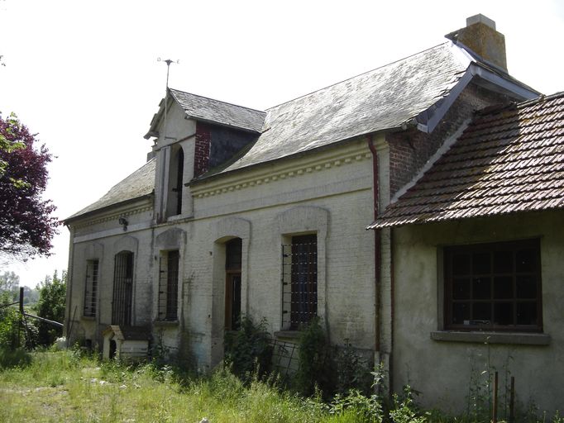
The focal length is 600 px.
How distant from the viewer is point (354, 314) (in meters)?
10.4

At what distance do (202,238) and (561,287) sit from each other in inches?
343

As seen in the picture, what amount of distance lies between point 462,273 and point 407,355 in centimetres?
157

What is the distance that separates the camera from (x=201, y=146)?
15.4 meters

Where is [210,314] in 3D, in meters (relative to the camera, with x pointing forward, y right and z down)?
(14.02, -1.66, 2.39)

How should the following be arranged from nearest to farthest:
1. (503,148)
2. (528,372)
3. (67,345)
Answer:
(528,372) < (503,148) < (67,345)

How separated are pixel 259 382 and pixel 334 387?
165 cm

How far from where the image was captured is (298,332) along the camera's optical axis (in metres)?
11.3

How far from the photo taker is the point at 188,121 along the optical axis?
15812 millimetres

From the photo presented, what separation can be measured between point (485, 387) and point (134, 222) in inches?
471

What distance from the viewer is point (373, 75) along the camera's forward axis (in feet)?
46.7

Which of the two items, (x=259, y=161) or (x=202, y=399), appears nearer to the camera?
(x=202, y=399)

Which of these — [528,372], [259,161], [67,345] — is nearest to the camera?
[528,372]

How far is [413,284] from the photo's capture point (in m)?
9.59

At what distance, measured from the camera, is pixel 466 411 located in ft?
28.0

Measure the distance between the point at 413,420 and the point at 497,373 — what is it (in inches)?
49.6

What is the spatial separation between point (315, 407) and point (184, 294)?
21.8 feet

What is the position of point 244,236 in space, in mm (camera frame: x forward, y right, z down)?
(13164, -820, 550)

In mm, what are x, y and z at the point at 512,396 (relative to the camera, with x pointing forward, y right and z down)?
(8008, 3053, 2461)

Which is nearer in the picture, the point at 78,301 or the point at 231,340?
the point at 231,340

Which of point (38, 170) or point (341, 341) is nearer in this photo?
point (341, 341)

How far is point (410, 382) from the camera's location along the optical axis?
30.8ft

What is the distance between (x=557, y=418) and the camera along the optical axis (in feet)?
23.6
